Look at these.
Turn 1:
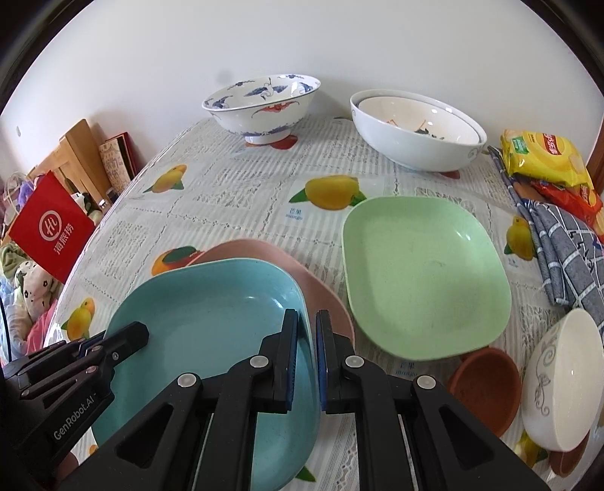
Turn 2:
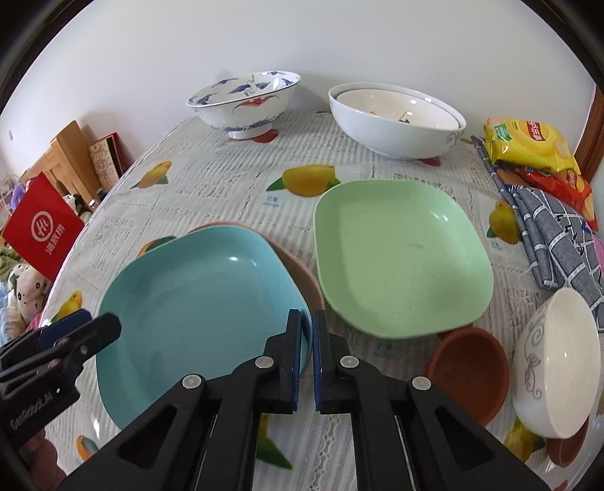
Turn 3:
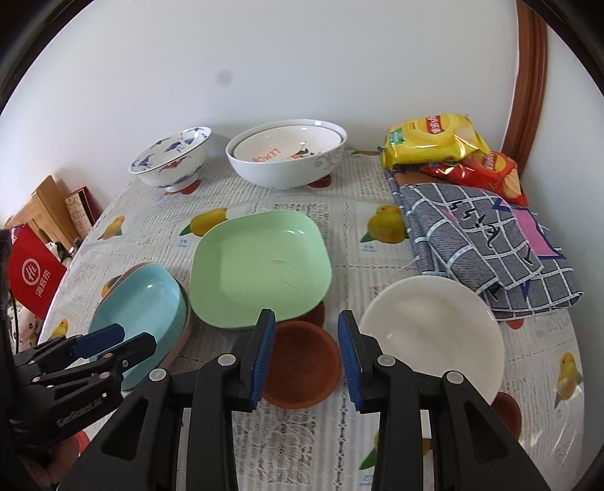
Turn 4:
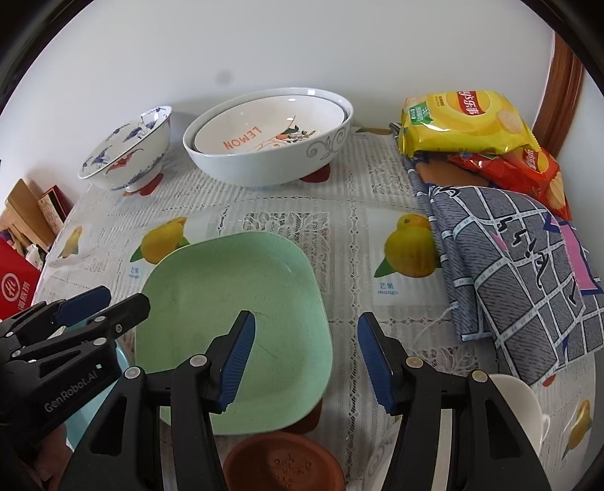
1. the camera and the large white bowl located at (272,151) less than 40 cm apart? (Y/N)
Y
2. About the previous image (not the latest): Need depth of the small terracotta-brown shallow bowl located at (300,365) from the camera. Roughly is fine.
around 18 cm
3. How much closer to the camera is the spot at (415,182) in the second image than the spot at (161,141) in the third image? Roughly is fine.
20 cm
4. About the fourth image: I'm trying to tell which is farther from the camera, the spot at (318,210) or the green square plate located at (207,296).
the spot at (318,210)
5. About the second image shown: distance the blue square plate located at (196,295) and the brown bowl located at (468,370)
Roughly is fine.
around 20 cm
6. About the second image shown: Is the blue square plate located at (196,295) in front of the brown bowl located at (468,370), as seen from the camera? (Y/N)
N
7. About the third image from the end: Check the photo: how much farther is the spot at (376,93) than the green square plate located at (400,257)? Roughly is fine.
around 12 cm
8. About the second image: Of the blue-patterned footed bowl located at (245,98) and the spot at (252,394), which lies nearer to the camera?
the spot at (252,394)
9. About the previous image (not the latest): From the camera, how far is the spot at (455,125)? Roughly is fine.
around 27 cm
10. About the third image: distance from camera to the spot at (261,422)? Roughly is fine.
around 16 cm
